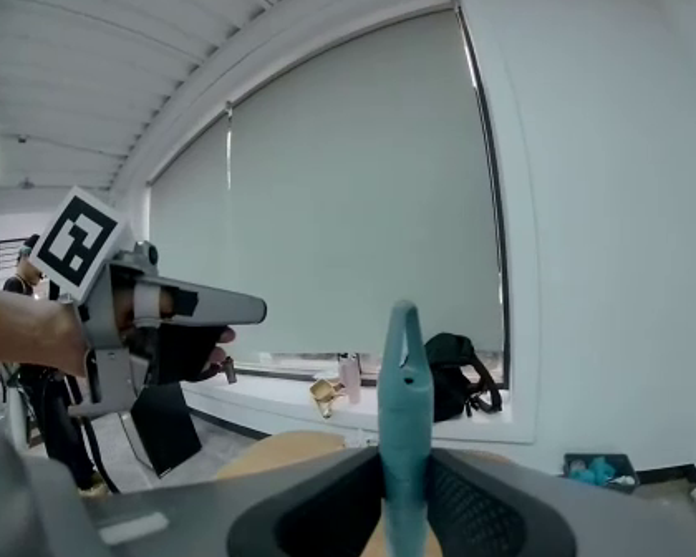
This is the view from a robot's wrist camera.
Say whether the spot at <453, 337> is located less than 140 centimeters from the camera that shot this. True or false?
true
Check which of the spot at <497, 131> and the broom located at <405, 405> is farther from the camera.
Of the spot at <497, 131> and the broom located at <405, 405>, the one sitting further away is the spot at <497, 131>.
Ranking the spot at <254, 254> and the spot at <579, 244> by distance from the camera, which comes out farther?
Between the spot at <579, 244> and the spot at <254, 254>, the one that lies farther from the camera is the spot at <254, 254>.
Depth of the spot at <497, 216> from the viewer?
The spot at <497, 216> appears at a camera distance of 96.6 centimeters.
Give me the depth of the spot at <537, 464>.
From the viewpoint of this photo, the spot at <537, 464> is 64.2 centimeters away.
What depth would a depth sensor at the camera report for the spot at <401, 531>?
The z-distance from the camera to the spot at <401, 531> is 7.8 centimeters.
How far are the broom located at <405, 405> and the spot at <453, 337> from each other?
The estimated distance from the spot at <453, 337> to the broom located at <405, 405> is 101.1 centimeters.
